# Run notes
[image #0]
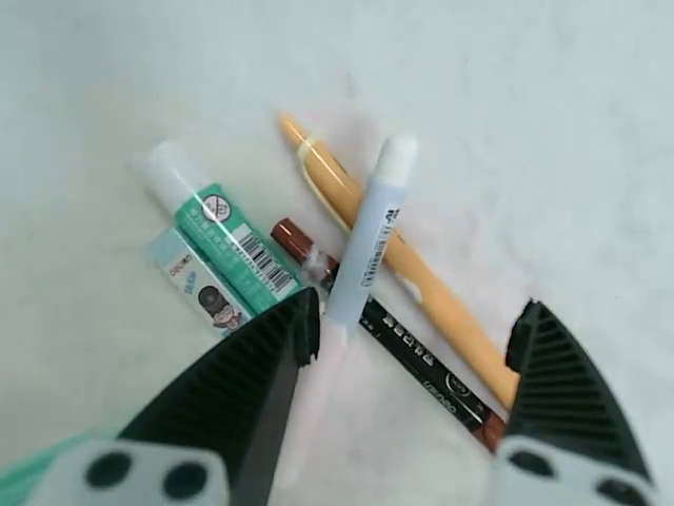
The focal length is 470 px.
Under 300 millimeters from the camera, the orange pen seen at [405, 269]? Yes
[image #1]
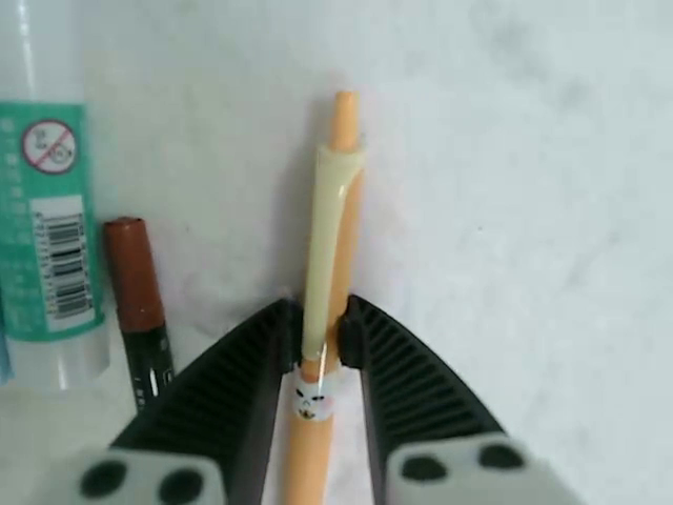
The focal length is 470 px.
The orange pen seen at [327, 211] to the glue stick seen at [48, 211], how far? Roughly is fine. The distance is about 60 millimeters.
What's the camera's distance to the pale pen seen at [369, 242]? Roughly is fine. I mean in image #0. Approximately 172 millimeters.
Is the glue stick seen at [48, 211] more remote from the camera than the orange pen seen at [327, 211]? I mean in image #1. No
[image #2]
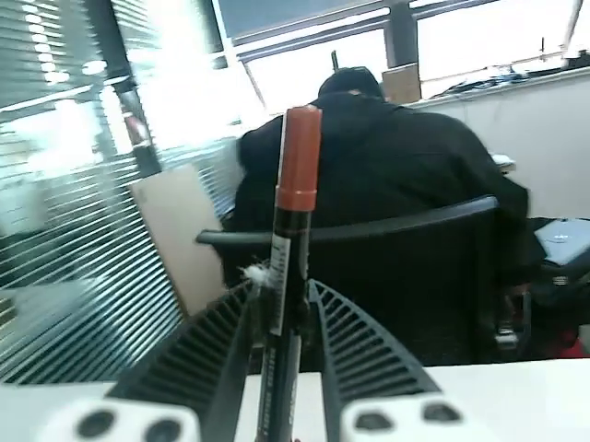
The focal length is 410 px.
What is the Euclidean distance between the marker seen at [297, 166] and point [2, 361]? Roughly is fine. That's roughly 922 millimeters.
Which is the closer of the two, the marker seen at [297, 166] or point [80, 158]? the marker seen at [297, 166]
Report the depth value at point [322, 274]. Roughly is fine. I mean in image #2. I'd say 661 millimeters.
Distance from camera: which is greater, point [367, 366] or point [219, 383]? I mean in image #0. point [367, 366]
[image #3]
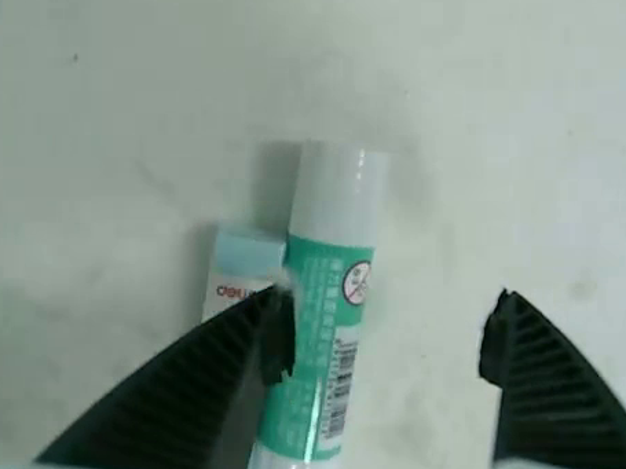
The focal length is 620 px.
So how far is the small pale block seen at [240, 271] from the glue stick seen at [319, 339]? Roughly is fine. Just about 23 millimeters.
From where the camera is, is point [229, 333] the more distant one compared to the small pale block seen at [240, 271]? No
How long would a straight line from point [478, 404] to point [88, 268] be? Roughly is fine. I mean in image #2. Just about 924 millimeters.
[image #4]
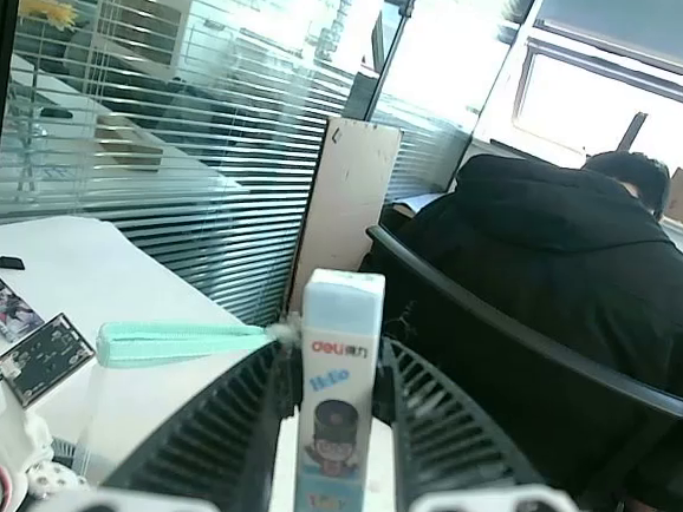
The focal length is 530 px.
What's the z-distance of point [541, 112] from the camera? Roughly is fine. Somewhere near 2106 millimeters.
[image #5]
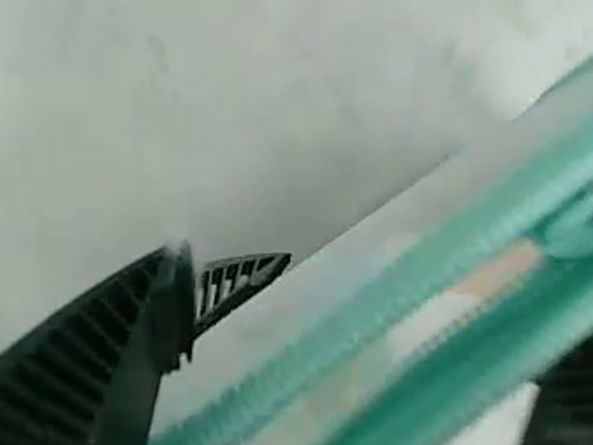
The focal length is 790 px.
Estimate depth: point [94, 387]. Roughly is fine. It's about 103 millimeters away.
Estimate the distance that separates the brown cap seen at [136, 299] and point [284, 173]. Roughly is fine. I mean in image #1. 49 millimeters
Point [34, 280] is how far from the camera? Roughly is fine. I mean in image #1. It's 96 millimeters away.
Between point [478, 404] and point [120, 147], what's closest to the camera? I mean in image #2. Point [478, 404] is closer to the camera.
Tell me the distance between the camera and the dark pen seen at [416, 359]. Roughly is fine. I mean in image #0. The dark pen seen at [416, 359] sits about 189 millimeters away.
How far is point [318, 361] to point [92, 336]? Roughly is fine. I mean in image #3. Just about 59 millimeters.
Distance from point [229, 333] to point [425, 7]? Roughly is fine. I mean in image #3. Close to 92 millimeters.
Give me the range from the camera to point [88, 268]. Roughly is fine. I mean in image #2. Its depth is about 1027 millimeters.
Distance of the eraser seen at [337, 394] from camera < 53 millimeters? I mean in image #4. No
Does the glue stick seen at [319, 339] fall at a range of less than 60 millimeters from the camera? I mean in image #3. No
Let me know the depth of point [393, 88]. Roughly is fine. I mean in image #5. Around 288 millimeters.
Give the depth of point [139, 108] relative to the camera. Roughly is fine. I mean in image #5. 301 millimeters from the camera.
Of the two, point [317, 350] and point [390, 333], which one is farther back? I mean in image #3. The more distant is point [390, 333].
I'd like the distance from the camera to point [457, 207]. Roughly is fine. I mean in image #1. 127 millimeters, roughly.
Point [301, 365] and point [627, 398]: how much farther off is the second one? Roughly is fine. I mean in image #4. About 460 millimeters further away.
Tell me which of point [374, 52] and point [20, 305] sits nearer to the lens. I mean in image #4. Point [20, 305] sits closer.
